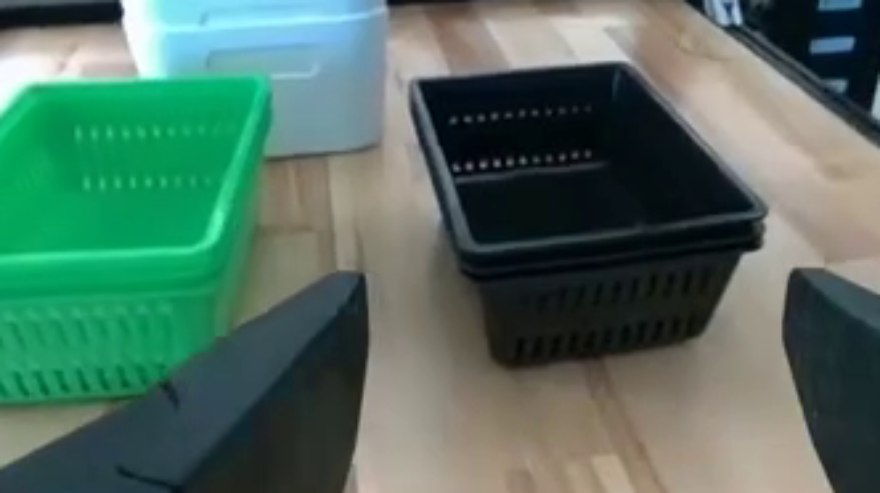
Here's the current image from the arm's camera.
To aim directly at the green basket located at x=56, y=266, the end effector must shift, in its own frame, down.
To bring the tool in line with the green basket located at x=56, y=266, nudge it left.
